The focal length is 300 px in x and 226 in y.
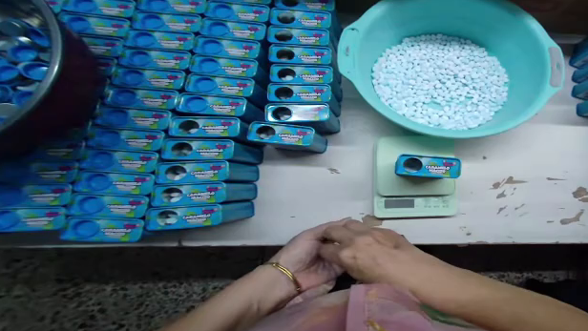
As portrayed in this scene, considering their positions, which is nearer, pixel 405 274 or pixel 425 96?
pixel 405 274

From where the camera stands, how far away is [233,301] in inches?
13.12

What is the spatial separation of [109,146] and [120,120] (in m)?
0.04

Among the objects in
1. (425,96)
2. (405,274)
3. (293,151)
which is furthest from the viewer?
(293,151)

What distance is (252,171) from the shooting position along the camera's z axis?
1.749 ft

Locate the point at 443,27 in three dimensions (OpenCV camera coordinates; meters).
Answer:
(0.245, -0.330, 0.467)

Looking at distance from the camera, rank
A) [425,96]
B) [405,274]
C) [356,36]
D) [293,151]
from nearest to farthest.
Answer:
[405,274] < [356,36] < [425,96] < [293,151]

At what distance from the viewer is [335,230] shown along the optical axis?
0.33m

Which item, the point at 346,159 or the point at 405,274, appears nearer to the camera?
the point at 405,274

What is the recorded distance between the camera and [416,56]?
489mm

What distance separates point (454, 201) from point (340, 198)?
0.19m

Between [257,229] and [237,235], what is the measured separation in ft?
0.10

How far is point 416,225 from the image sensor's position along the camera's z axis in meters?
0.48

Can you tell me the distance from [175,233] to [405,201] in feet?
1.15

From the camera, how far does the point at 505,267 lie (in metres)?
1.07

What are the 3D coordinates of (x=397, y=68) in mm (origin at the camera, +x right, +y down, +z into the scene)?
(164, -226, 494)

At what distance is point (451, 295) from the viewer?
0.25 meters

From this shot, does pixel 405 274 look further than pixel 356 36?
No

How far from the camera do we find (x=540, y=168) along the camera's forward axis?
1.394ft

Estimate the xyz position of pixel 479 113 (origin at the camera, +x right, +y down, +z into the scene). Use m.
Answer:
(0.304, -0.120, 0.450)

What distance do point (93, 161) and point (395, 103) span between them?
0.41 metres

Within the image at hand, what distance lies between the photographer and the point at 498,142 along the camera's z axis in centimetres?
44.5

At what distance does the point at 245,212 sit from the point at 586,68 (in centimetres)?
66.5
